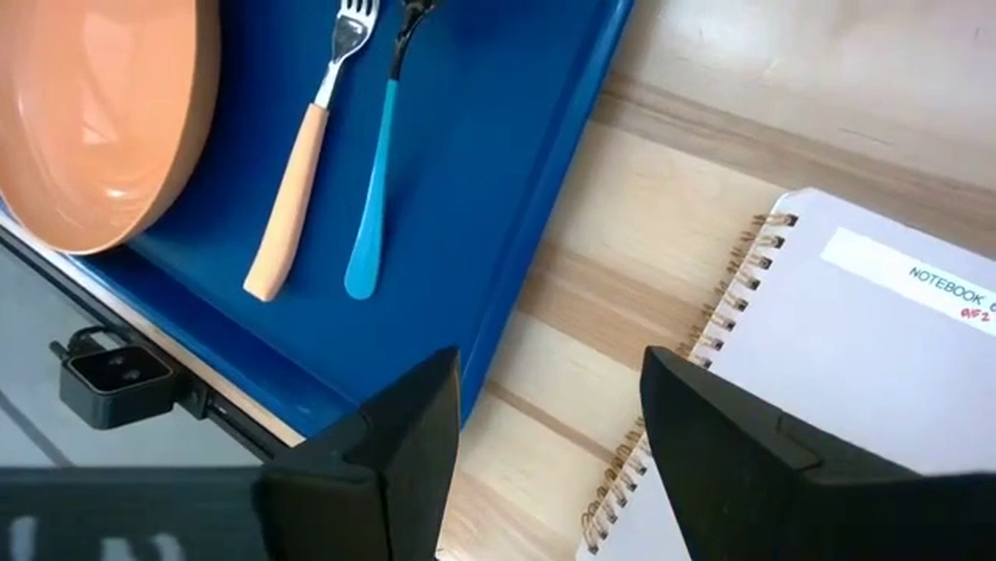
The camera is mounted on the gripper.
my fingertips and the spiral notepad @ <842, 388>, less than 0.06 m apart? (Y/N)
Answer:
N.
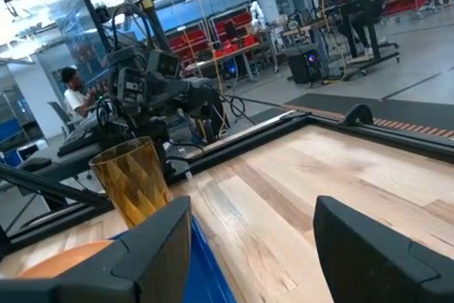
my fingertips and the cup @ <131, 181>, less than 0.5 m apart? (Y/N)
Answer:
Y.
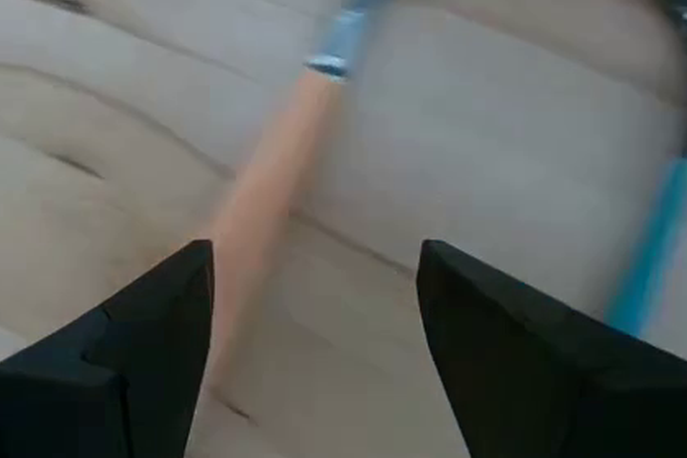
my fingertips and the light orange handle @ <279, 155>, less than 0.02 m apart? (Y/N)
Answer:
N.
